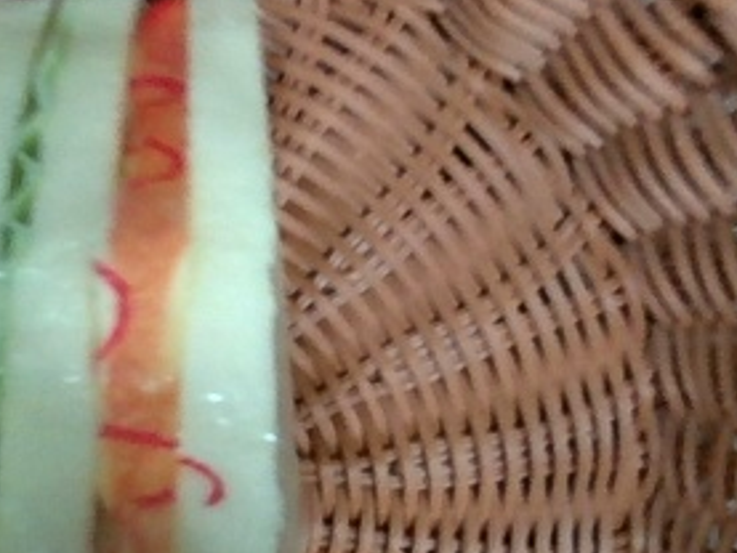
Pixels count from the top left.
Q: The sandwich seen at (65, 461) or pixel (512, 110): which one is farther away from the camera?
A: pixel (512, 110)
Q: Pixel (344, 184) or pixel (62, 378): which one is farther away from the camera?
A: pixel (344, 184)
Q: Please estimate how far the sandwich seen at (65, 461) lies from pixel (336, 304).
A: 84 millimetres
Q: How far does pixel (294, 293) lie from the point of view of this shot?
A: 201 millimetres
